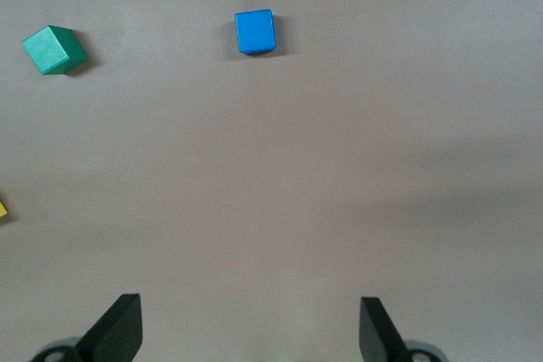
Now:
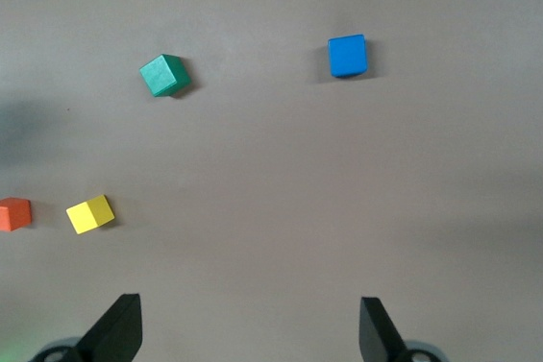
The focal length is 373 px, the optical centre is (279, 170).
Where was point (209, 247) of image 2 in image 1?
[121, 237]
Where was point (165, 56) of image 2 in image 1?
[53, 27]
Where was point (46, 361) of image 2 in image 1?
on the gripper
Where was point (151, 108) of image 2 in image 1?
[42, 87]
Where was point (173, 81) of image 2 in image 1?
[65, 56]
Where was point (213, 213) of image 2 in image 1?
[123, 201]
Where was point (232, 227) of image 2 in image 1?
[144, 214]
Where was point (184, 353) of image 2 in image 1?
hidden
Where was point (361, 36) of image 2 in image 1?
[269, 11]
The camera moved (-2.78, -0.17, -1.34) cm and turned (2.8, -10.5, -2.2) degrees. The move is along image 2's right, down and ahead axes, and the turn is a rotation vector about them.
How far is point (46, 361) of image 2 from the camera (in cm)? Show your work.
Same point in image 1: it moves with the camera, so can't triangulate
Depth by eye ~ 10.3 cm
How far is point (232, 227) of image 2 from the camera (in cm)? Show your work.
Same point in image 1: (144, 214)
Lens distortion: small
Without the rotation = (144, 214) rotated by (-2.8, 10.5, 2.2) degrees = (215, 226)
Shift in x = 215 - 232 = -17 px
Pixels from centre = 215 - 279 = -64 px
Depth = (focal length * move right - pixels from centre * move ahead) / shift = (373 * (-2.78) - (-64) * (-1.34)) / (-17) = (-1036.94 - 85.76) / (-17) = -1122.7 / (-17) = 66.0 cm
